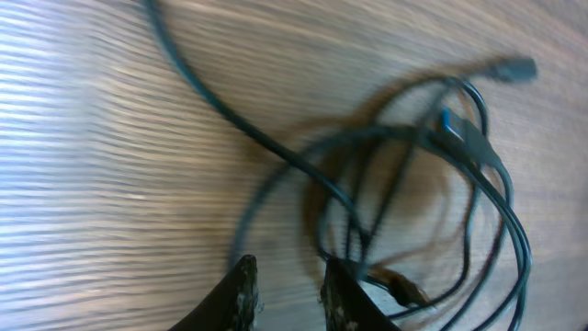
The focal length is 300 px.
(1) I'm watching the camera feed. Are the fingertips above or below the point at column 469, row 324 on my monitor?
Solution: above
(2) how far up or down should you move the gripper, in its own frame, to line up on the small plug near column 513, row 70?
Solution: up by 5.0 centimeters
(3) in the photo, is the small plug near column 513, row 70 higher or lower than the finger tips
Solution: higher
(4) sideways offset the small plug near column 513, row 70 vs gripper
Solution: right by 11.3 centimeters
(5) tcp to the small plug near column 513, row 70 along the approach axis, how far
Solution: 8.8 centimeters
